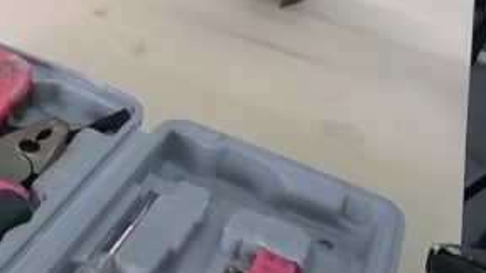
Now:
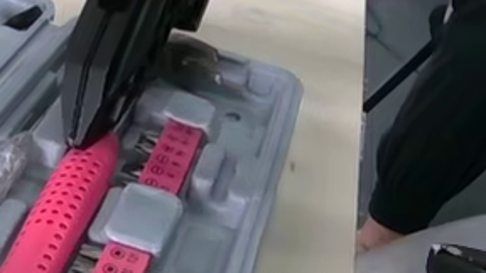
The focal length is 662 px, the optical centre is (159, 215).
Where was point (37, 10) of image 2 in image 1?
[126, 114]
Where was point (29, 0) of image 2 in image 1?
[118, 102]
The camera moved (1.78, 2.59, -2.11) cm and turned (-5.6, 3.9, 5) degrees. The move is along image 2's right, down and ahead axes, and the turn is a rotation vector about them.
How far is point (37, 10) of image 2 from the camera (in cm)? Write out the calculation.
Match in image 1: (126, 114)
Lens distortion: small
With the camera's turn undone = (126, 114) rotated by (5.6, -3.9, -5) degrees = (68, 51)
Disparity in y = 51 - 10 = 41 px
Pixels from centre = 51 - 215 = -164 px
Depth = (focal length × move down - pixels from centre × move ahead) / disparity = (662 × 2.59 - (-164) × (-2.11)) / 41 = (1714.58 - 346.04) / 41 = 1368.54 / 41 = 33.4 cm
